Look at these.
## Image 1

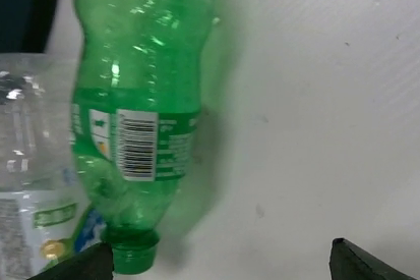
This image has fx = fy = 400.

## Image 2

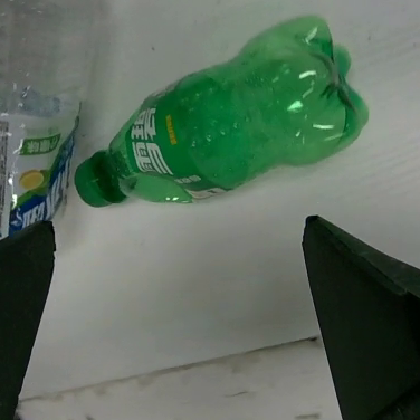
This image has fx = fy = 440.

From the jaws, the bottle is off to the right as seen in the photo.
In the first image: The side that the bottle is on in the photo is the left.
